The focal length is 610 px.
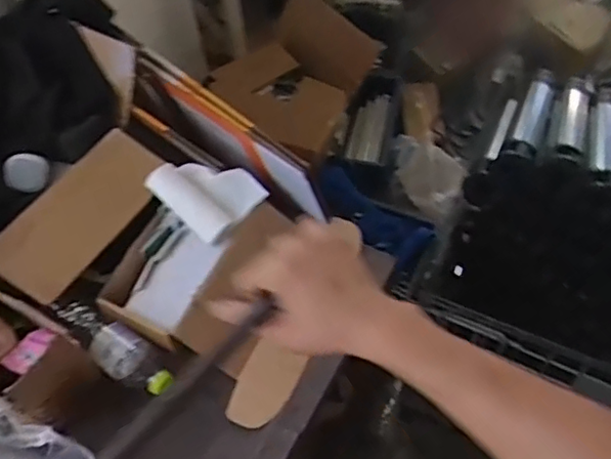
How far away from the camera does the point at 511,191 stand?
3.457 feet

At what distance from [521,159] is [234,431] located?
2.163 feet

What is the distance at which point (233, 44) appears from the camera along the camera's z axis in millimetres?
2107

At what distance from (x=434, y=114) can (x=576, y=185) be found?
131.1 cm

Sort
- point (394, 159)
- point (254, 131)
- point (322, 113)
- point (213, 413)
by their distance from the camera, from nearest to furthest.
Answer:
1. point (213, 413)
2. point (254, 131)
3. point (322, 113)
4. point (394, 159)

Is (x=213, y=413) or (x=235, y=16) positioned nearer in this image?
(x=213, y=413)

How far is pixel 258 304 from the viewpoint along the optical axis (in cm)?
46.9

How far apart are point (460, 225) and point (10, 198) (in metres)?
0.816

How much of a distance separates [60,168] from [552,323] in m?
1.016

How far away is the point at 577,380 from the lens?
996 millimetres

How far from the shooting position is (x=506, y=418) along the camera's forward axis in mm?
416

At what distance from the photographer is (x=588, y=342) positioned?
51.26 inches

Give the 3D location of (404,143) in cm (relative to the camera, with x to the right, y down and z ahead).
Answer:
(32.2, -27.7, 198.0)

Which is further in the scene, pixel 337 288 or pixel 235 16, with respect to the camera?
pixel 235 16

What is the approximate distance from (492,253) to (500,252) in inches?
1.07

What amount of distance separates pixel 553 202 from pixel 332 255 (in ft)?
2.296

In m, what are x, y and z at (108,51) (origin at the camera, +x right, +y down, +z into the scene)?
(-0.317, -0.286, 0.990)

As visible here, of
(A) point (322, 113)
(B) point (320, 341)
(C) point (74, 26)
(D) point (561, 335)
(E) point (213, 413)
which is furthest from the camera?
(A) point (322, 113)

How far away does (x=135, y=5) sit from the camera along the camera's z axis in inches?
67.57

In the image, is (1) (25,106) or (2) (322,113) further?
(2) (322,113)

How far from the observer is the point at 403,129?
7.107ft

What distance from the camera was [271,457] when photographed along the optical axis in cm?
80.0

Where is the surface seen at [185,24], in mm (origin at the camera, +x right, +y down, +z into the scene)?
(-378, -648, 1938)
